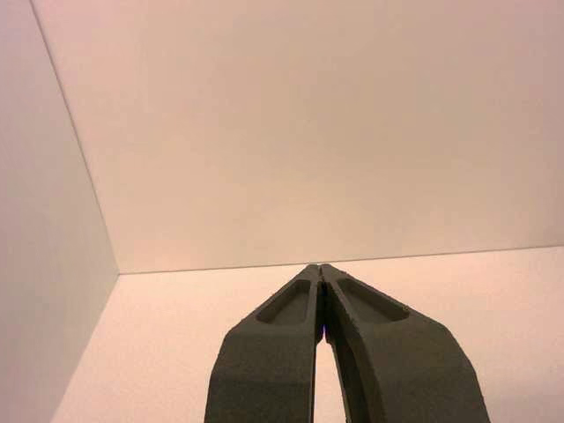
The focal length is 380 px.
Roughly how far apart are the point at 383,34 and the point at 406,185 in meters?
0.239

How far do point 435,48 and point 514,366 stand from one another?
44.9 cm

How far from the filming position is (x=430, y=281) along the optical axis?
2.120 feet

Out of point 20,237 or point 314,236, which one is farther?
point 314,236

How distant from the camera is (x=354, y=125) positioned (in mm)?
569

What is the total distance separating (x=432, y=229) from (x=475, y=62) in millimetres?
286

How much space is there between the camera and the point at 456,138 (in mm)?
586

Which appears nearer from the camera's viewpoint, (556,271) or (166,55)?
(166,55)

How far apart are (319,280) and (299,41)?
1.499 feet

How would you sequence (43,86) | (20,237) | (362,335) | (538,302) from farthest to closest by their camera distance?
(538,302)
(43,86)
(20,237)
(362,335)

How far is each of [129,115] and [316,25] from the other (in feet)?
0.944

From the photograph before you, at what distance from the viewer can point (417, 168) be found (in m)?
0.611

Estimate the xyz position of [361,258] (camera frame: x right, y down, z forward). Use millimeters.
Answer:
(149, 88, 703)

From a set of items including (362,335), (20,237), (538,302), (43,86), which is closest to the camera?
(362,335)

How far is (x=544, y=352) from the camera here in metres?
0.519

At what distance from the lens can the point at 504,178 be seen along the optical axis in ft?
2.053

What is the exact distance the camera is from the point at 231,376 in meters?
0.071

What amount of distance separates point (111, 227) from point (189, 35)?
33.9 centimetres

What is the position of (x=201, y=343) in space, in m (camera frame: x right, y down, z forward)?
(-0.118, 0.195, 0.565)

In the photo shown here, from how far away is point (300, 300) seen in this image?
0.105 meters

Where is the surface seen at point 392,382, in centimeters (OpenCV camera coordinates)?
(2.0, 3.2, 6.9)

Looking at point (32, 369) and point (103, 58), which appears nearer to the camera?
point (32, 369)

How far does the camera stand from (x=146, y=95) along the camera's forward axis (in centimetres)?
53.9
